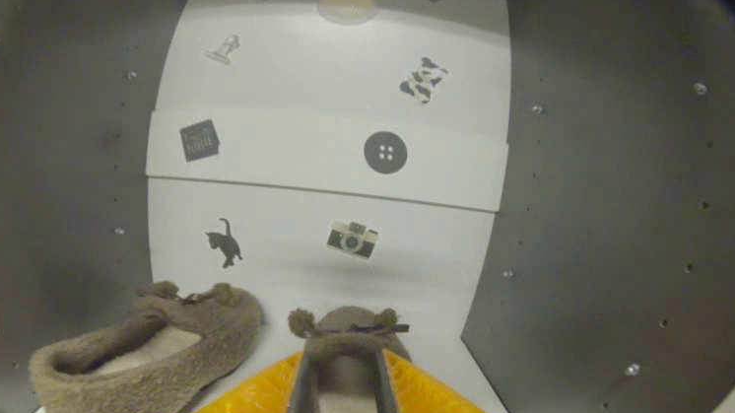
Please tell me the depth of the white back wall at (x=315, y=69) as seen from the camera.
about 26.6cm
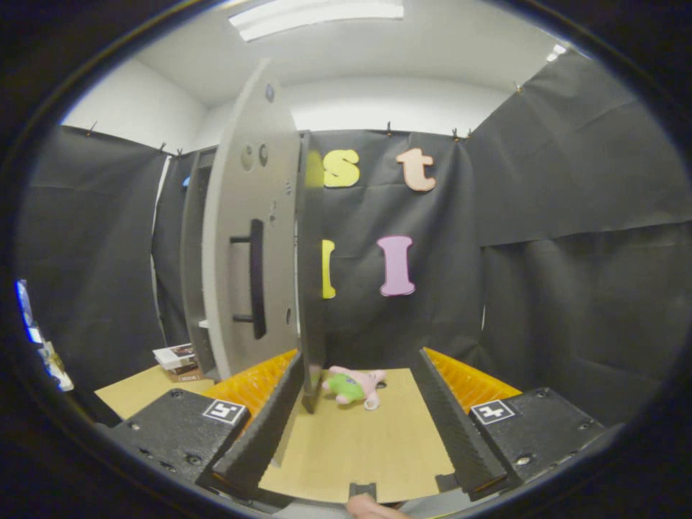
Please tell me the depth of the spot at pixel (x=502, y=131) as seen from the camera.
about 70.5cm
